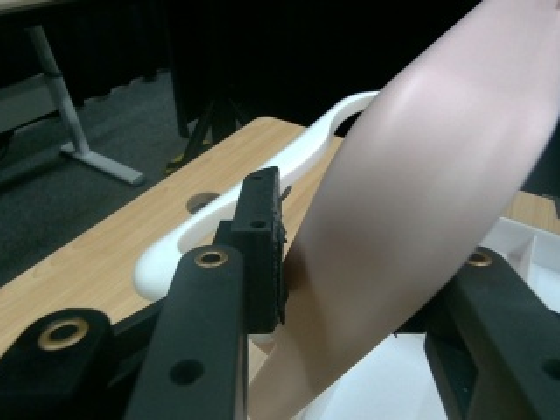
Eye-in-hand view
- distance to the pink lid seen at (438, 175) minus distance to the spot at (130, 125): -1.93 metres.
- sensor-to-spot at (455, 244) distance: 0.06 metres.
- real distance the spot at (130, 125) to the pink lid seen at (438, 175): 2.13 metres.
